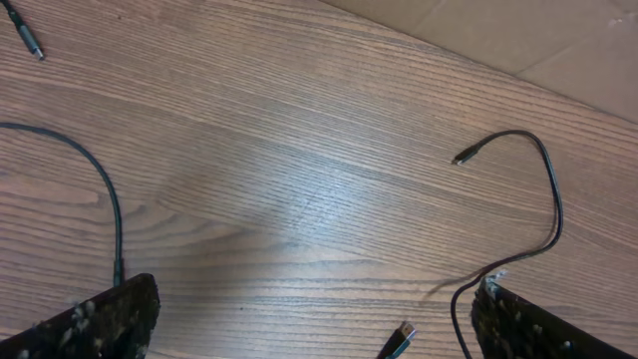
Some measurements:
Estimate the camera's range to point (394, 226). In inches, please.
13.6 inches
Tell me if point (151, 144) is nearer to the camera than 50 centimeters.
yep
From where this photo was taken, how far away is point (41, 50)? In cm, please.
28.6 centimeters
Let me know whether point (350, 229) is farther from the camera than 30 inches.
nope
